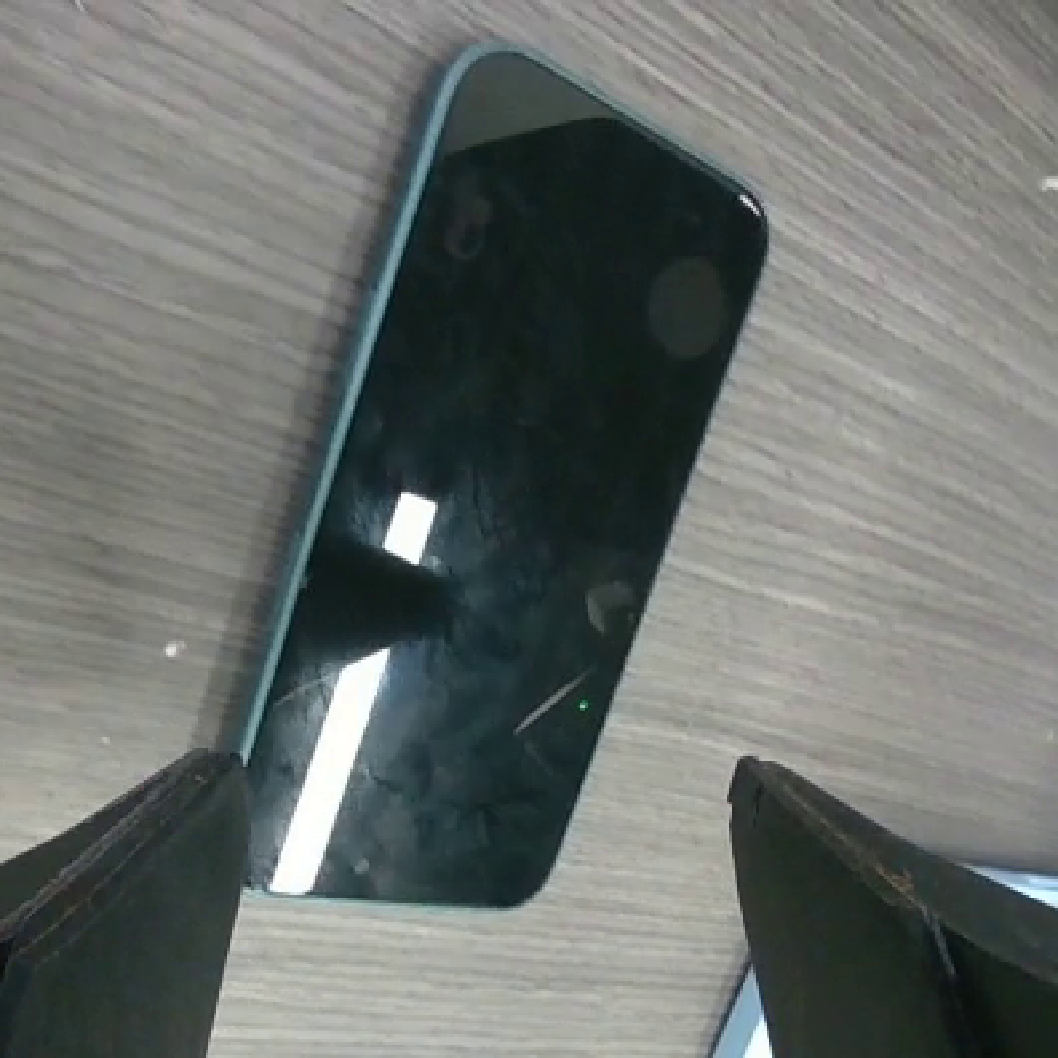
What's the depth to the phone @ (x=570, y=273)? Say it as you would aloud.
Eighteen centimetres.
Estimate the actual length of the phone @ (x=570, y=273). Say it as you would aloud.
Fourteen centimetres.
